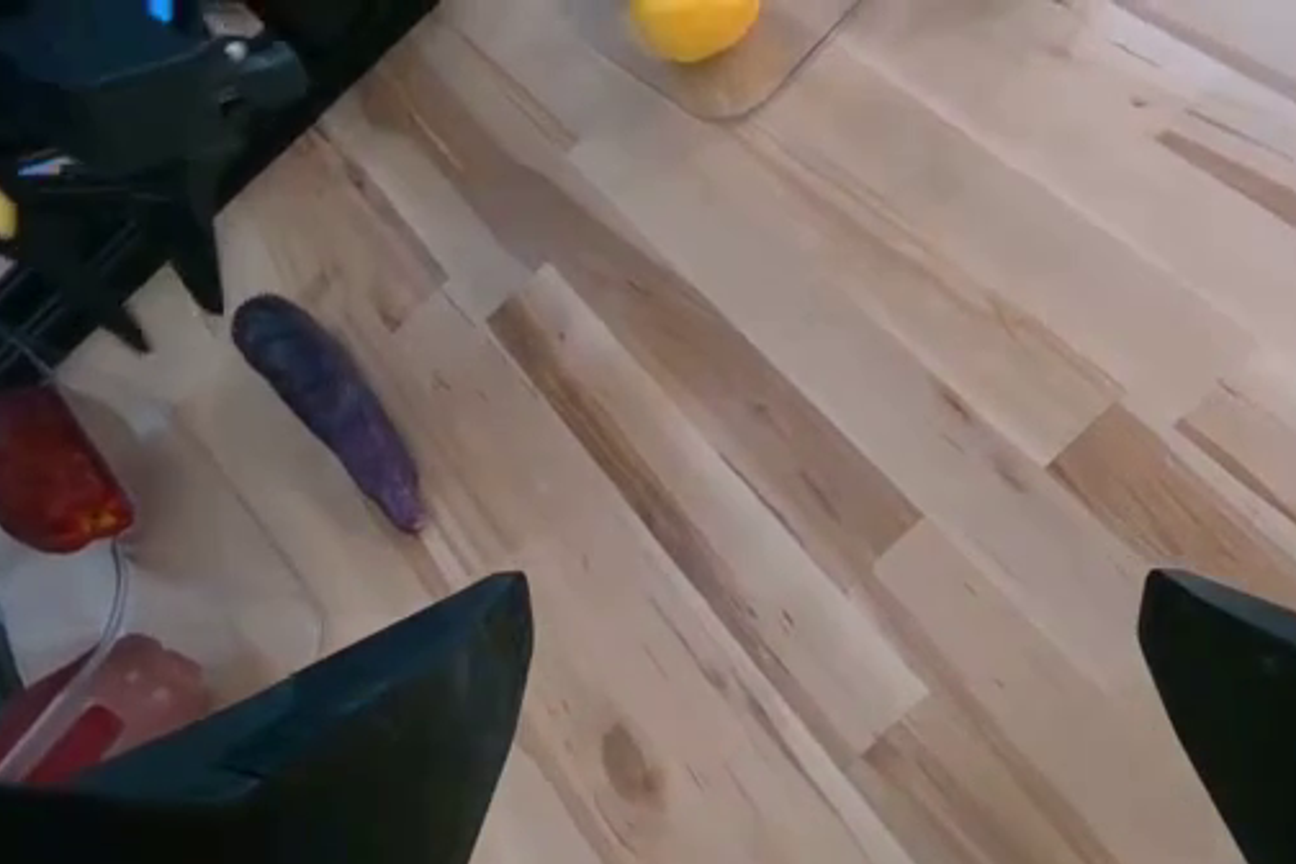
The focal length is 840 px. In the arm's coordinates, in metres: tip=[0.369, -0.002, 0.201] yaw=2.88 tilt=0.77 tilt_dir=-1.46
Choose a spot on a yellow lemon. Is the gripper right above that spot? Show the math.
Yellow lemon: at (693, 39)
Going straight down, the gripper lands at: (999, 707)
Offset right in the image ≈ -0.111 m
Offset up in the image ≈ 0.302 m
Image right, in the arm's axes = (cos(yaw), sin(yaw)) = (cos(2.88), sin(2.88)) = (-0.966, 0.259)
Image up, in the arm's axes = (-sin(yaw), cos(yaw)) = (-0.259, -0.966)
Move = offset right × image right + offset up × image up = -0.111 × (-0.966, 0.259) + 0.302 × (-0.259, -0.966) = (0.029, -0.320) m
Target = tip + move = (0.369, -0.002) + (0.029, -0.320) = (0.398, -0.322) m
Distance to move = √(0.029² + (-0.320)²) = 0.321 m
Lined up (within 0.02 m)? 0.321 ≥ 0.02, so no
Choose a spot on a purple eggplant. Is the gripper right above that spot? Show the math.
Purple eggplant: at (286, 345)
Going straight down, the gripper lands at: (999, 707)
Offset right in the image ≈ -0.328 m
Offset up in the image ≈ 0.176 m
Image right, in the arm's axes = (cos(yaw), sin(yaw)) = (cos(2.88), sin(2.88)) = (-0.966, 0.259)
Image up, in the arm's axes = (-sin(yaw), cos(yaw)) = (-0.259, -0.966)
Move = offset right × image right + offset up × image up = -0.328 × (-0.966, 0.259) + 0.176 × (-0.259, -0.966) = (0.271, -0.255) m
Target = tip + move = (0.369, -0.002) + (0.271, -0.255) = (0.640, -0.257) m
Distance to move = √(0.271² + (-0.255)²) = 0.372 m
Lined up (within 0.02 m)? 0.372 ≥ 0.02, so no
